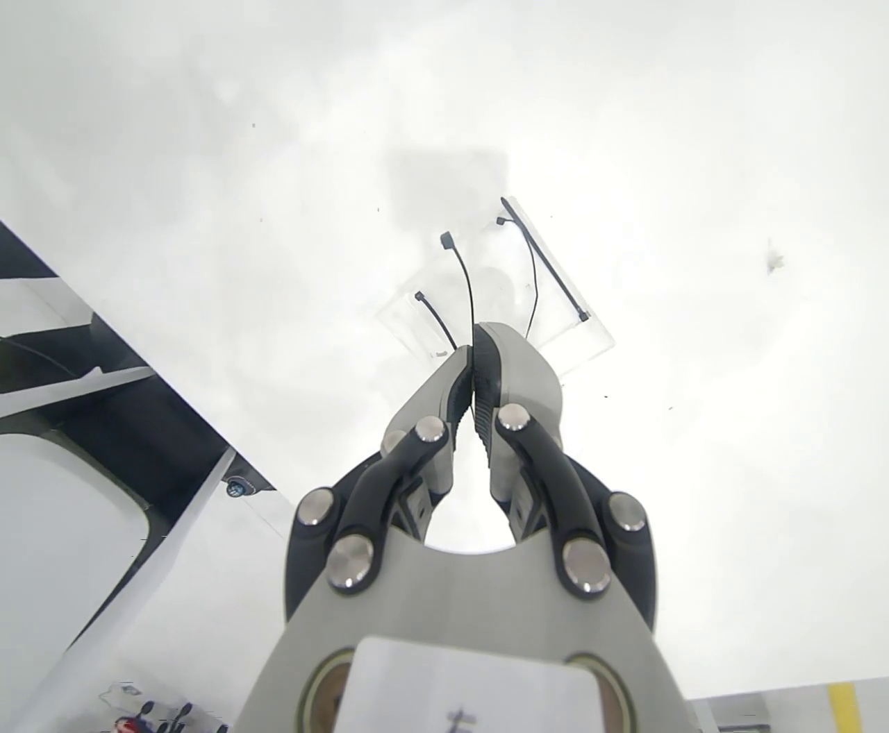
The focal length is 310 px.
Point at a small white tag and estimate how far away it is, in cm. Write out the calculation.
Position in the image: (403, 686)
Edge pixels: (346, 684), (597, 684)
Size in pixels = 597 - 346 = 251 px
Actual size ~ 3.6 cm
Depth = focal length * actual size / size in pixels = 310 * 3.6 / 251 = 4.4 cm
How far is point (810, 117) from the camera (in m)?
0.150
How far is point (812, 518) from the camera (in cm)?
23.9
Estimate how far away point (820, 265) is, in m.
0.174
